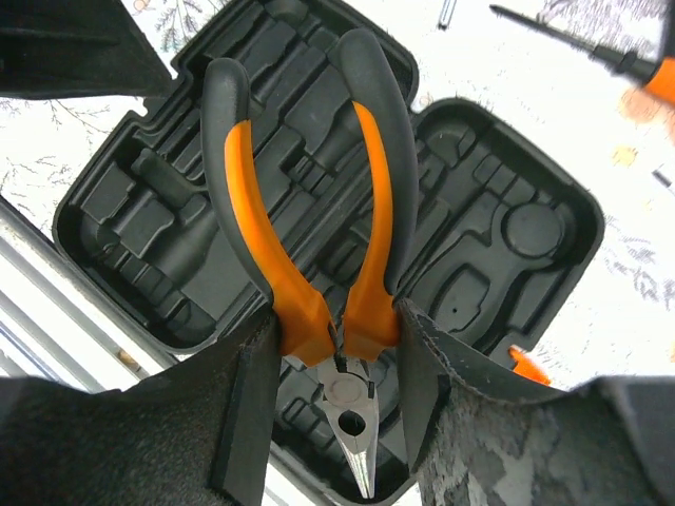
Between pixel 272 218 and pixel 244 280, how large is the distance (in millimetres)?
47

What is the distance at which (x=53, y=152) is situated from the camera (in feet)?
1.032

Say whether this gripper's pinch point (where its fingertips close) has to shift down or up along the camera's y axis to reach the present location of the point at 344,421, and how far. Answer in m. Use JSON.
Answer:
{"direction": "down", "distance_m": 0.041}

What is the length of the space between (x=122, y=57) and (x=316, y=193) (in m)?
0.135

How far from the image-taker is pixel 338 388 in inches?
5.59

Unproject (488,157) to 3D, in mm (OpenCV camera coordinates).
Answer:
(103, -70, 288)

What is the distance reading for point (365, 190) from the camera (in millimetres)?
267

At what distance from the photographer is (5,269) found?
0.309m

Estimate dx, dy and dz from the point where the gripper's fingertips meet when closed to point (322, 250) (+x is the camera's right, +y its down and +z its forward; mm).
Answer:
(-12, -23, 118)

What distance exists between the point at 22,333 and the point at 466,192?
0.341m

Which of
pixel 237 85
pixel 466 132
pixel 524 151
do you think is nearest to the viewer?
pixel 237 85

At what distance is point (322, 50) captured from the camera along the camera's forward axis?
29.4 centimetres

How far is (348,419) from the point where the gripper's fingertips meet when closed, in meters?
0.040

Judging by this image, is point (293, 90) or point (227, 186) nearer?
point (227, 186)

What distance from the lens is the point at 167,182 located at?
0.296 metres

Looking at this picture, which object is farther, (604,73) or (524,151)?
(604,73)

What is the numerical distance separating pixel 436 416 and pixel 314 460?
215 mm

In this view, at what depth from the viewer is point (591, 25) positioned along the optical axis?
0.984 ft

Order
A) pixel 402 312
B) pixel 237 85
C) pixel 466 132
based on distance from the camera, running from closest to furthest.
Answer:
1. pixel 237 85
2. pixel 402 312
3. pixel 466 132

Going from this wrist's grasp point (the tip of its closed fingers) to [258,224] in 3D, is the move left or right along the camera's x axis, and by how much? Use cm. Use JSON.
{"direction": "left", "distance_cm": 2.2}

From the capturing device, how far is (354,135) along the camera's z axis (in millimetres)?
286

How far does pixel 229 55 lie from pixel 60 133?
14.9 cm

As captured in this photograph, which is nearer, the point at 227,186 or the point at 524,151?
the point at 227,186

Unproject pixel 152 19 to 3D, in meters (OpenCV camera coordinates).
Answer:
(-0.148, -0.186, 0.319)

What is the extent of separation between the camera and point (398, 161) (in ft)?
0.359

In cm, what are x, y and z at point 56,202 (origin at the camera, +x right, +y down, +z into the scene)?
(-21.7, -4.2, 31.1)
